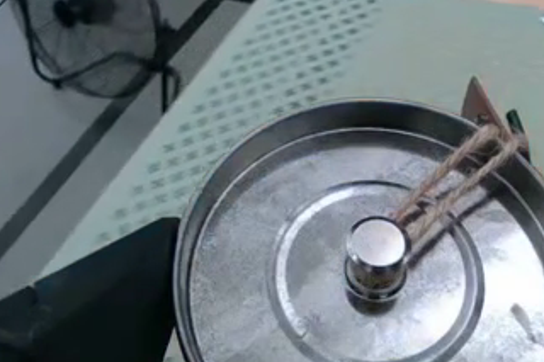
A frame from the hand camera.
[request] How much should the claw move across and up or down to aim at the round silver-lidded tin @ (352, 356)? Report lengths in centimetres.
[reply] 0.6 centimetres left; 1.2 centimetres down
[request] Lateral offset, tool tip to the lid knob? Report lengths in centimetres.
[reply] 0.2 centimetres left
